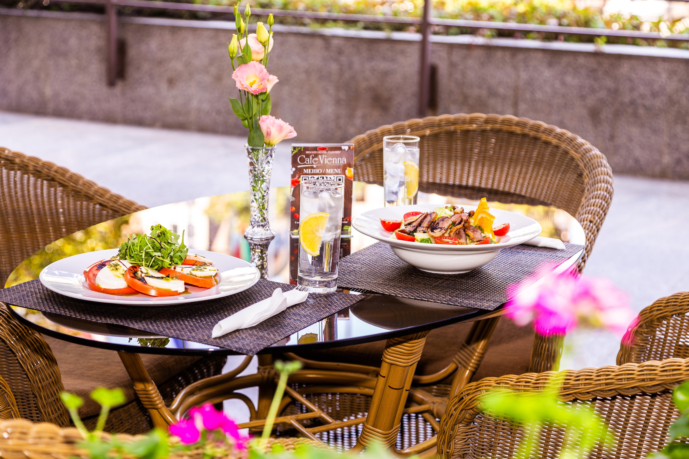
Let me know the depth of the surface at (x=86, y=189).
~2.05 metres
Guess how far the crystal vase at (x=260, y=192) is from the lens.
~1.77 metres
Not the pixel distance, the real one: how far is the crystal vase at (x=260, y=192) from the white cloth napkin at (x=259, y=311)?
~0.38 metres
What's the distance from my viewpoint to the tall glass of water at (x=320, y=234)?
~1.51 metres
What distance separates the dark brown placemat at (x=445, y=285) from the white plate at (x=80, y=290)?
~0.48 metres
